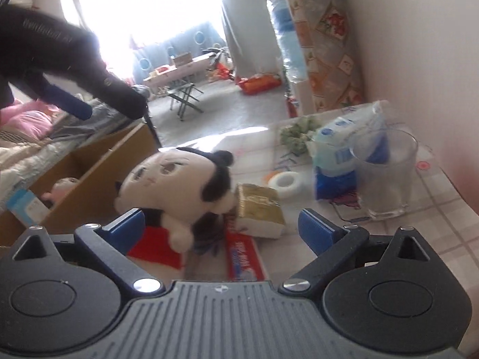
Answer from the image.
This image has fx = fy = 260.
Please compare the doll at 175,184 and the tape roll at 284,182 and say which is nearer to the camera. The doll.
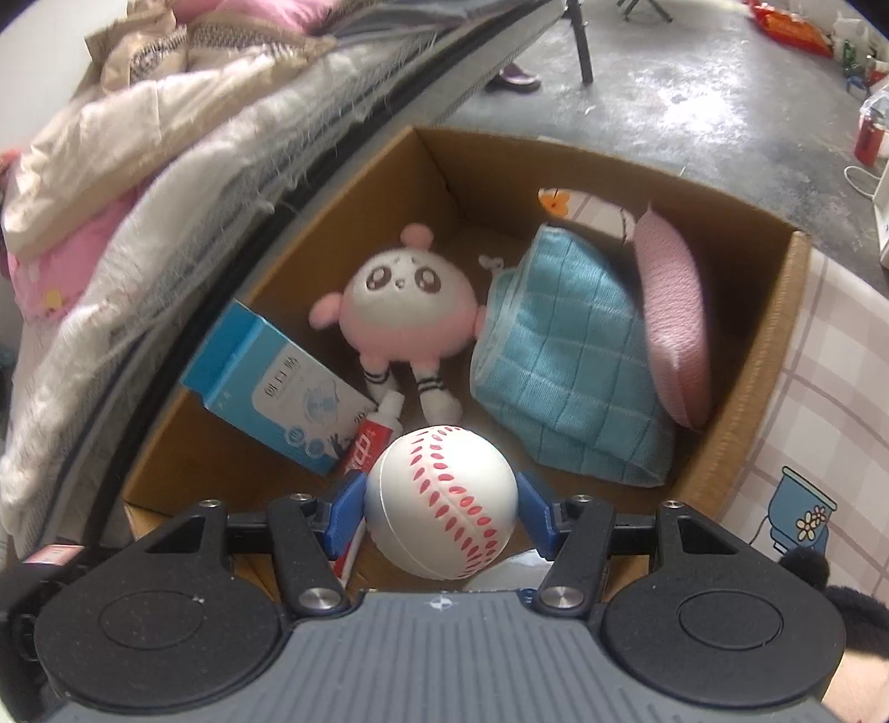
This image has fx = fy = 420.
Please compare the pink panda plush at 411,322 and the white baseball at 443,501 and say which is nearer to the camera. The white baseball.
